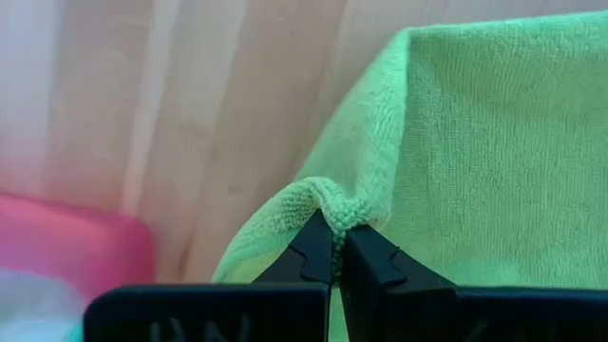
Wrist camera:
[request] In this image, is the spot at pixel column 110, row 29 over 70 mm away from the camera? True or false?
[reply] True.
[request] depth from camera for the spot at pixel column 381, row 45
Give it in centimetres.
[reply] 15.7
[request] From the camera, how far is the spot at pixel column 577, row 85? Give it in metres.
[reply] 0.151
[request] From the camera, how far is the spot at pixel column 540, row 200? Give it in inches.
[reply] 6.5
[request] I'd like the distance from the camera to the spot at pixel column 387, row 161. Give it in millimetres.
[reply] 110
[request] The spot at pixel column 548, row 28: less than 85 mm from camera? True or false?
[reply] False.
